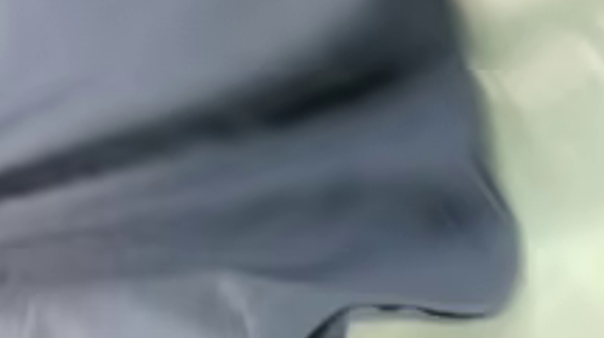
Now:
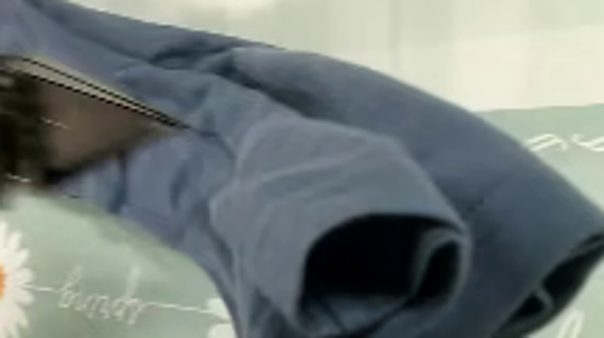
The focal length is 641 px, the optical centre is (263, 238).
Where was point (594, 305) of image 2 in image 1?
out of view
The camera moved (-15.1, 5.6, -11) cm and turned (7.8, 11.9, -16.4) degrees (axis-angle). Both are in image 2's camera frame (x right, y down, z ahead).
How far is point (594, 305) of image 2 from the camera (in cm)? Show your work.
Match in image 1: out of view, so can't triangulate
Depth ≈ 32.9 cm
